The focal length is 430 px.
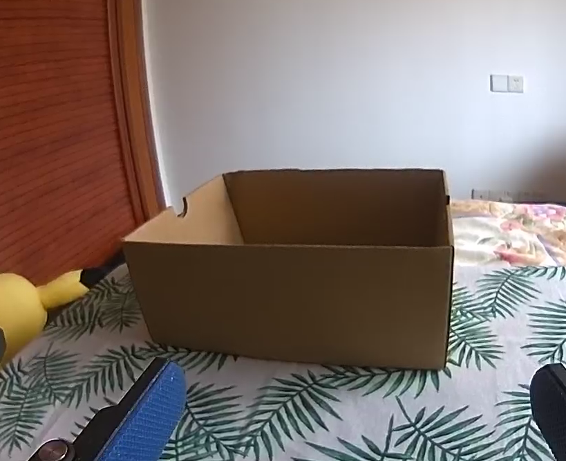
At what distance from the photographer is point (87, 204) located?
119.6 centimetres

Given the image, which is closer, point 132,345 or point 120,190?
point 132,345

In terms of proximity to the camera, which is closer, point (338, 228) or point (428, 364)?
point (428, 364)

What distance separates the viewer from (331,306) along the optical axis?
1.135 feet

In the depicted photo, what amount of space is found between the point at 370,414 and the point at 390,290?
0.333 ft

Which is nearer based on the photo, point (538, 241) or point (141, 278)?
point (141, 278)

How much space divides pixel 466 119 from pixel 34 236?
75.11 inches

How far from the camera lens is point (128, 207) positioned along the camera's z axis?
140.2 cm

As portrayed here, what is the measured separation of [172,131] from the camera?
2406mm

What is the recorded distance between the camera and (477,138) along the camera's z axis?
6.391ft

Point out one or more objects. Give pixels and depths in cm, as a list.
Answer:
- floral blanket [563,239]: 105.5 cm
- open brown cardboard box [300,294]: 35.0 cm

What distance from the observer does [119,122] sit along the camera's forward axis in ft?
4.325

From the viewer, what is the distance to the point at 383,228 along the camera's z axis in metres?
0.543

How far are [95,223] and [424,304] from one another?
1.153m

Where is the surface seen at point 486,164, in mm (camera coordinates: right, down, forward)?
(1030, -347, 1982)

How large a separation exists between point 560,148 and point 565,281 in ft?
5.965

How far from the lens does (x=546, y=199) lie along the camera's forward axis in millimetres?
1944

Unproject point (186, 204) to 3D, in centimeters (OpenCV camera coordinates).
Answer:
(-11.7, -3.1, 50.4)
